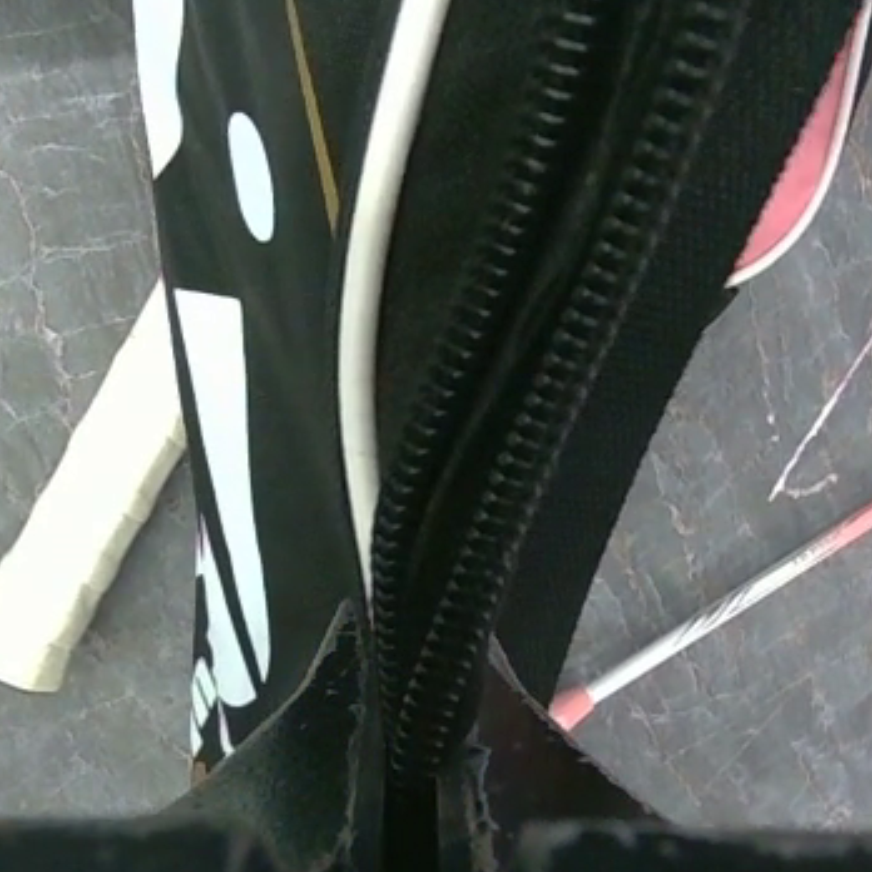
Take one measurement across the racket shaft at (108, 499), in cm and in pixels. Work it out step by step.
Physical size ≈ 2.5 cm
Opposite edges: (55, 471), (143, 518)
Apparent size = √((143 − 55)² + (518 − 471)²) = 100 px
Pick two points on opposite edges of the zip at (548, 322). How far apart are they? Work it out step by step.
Physical size ≈ 1.2 cm
Opposite edges: (458, 293), (611, 343)
Apparent size = √((611 − 458)² + (343 − 293)²) = 161 px
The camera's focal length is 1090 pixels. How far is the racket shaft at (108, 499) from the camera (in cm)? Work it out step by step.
Distance from the camera = focal length × physical size ÷ apparent size = 1090 × 2.5 ÷ 100 = 27.2 cm
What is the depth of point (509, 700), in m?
0.102
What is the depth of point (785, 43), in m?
0.072
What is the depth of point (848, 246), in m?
0.329
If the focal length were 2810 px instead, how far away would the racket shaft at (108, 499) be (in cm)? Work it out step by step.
Distance from the camera = focal length × physical size ÷ apparent size = 2810 × 2.5 ÷ 100 = 70.2 cm
